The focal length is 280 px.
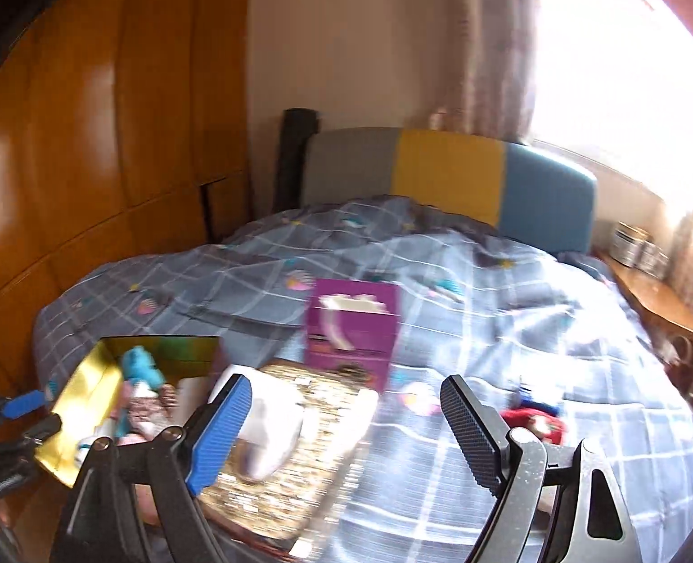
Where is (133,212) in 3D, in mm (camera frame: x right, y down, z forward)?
(-839, -292, 831)

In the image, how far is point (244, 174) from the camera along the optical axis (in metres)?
1.390

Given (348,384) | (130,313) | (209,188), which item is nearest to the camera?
(348,384)

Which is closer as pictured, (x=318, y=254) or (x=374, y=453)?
(x=374, y=453)

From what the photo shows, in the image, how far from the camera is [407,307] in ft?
1.707

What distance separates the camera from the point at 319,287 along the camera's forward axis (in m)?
0.295

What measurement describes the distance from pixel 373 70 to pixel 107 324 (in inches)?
52.64

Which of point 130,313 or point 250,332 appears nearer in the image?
point 250,332

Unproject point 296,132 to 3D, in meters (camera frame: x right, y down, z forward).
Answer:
(-0.218, -0.665, 1.093)

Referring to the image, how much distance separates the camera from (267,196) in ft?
4.854

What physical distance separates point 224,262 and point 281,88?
106.3 cm

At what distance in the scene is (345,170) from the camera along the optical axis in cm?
99.1

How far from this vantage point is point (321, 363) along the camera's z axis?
0.299 metres

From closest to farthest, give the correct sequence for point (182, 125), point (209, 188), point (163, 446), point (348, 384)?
1. point (163, 446)
2. point (348, 384)
3. point (182, 125)
4. point (209, 188)

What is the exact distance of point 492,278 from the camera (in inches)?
24.41

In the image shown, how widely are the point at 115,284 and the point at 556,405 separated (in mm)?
1063

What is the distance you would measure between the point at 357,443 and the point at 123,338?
42.3 cm

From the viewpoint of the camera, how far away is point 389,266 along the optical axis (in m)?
0.608

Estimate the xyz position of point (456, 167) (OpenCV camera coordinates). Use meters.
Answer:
(0.369, -0.391, 0.830)

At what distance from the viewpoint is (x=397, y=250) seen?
0.646 meters

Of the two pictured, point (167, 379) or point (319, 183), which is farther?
point (319, 183)

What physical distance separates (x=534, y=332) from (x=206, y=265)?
2.549 ft

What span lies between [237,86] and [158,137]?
577 millimetres
